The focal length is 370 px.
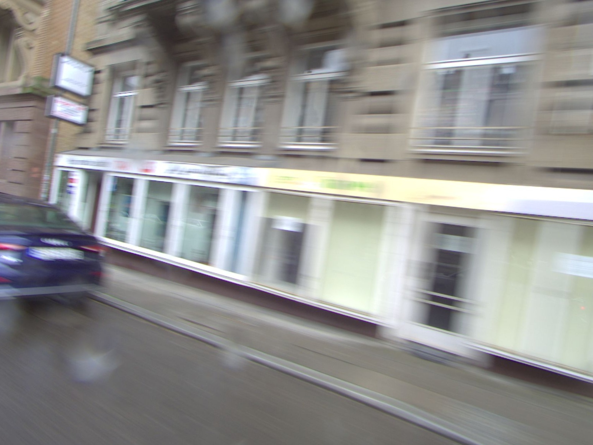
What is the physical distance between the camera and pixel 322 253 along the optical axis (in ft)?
18.6

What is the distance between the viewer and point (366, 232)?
553 centimetres

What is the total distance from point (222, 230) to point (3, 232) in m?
3.14

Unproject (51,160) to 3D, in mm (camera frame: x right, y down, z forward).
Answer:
(-8147, -1964, 12598)

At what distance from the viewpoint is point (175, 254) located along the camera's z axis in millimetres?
7371

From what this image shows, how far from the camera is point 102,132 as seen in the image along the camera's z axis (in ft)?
32.8

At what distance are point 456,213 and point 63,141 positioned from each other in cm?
1313

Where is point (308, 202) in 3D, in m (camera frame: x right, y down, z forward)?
(0.21, -0.32, 6.11)

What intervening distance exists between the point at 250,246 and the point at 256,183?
105 centimetres

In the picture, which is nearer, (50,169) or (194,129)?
(194,129)

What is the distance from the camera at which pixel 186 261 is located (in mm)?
7162

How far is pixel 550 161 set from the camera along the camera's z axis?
170 inches

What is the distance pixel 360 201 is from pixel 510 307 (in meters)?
2.33

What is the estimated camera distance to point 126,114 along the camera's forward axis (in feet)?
36.5

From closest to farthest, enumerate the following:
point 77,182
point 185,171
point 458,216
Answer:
point 458,216, point 185,171, point 77,182

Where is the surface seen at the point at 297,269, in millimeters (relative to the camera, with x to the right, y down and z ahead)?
(17, 932, 7541)

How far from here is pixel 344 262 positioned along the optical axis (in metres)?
5.67

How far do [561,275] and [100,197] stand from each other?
33.4 ft

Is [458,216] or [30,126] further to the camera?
[30,126]

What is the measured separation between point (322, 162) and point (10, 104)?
12.6 m

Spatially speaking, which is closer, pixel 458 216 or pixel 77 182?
pixel 458 216

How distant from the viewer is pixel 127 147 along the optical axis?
9.10 meters

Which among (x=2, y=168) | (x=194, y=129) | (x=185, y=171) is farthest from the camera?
(x=2, y=168)
